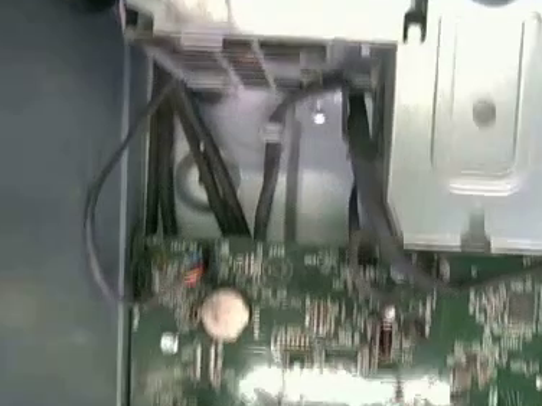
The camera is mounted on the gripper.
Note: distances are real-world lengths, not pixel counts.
What's the length of the vector from the spot at <299, 88> to the spot at <281, 13>?
Answer:
I get 7.7 centimetres.
Check which of the spot at <369, 110> and the spot at <244, 177> is farther from the camera.
Answer:
Looks like the spot at <244, 177>.
Nearer to camera: the spot at <159, 233>, or the spot at <349, 150>?
Answer:
The spot at <349, 150>, it seems.
